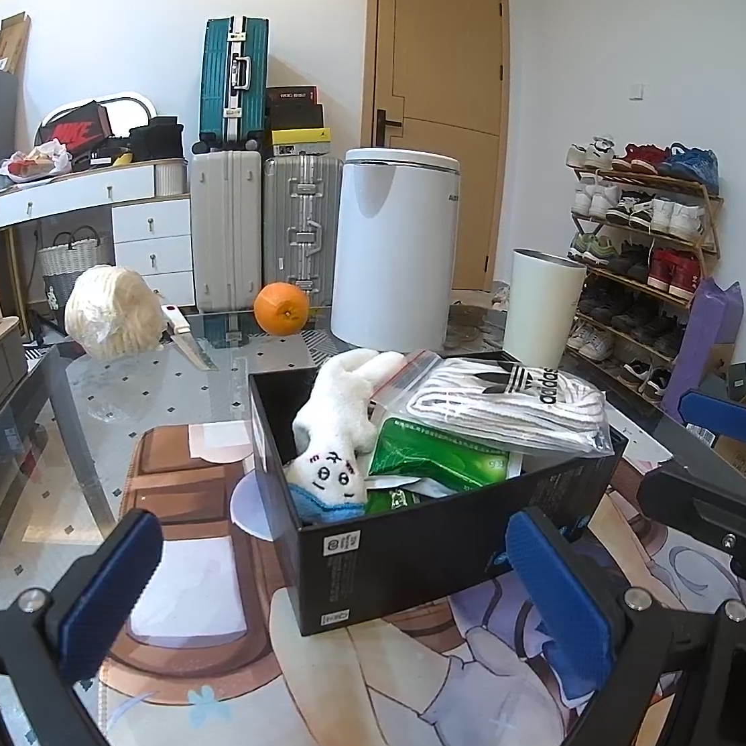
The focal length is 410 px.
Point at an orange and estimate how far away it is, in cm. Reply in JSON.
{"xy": [280, 308], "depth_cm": 45.0}
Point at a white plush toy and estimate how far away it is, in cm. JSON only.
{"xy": [338, 429], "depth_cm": 19.1}
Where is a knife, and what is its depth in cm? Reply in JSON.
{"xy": [188, 342], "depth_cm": 45.5}
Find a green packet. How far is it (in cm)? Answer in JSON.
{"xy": [439, 459], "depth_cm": 19.5}
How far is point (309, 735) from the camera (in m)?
0.119
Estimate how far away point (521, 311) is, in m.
0.401
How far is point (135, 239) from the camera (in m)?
1.511
